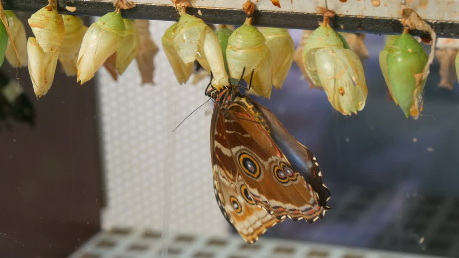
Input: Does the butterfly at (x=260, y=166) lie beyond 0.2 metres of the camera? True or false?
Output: True.
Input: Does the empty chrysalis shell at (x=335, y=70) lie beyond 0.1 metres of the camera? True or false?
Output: True.
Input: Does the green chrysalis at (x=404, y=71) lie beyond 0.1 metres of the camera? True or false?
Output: True.
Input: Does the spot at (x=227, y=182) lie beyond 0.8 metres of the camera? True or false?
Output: False.
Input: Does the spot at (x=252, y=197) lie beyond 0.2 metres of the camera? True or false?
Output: True.
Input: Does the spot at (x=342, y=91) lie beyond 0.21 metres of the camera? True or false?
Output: True.
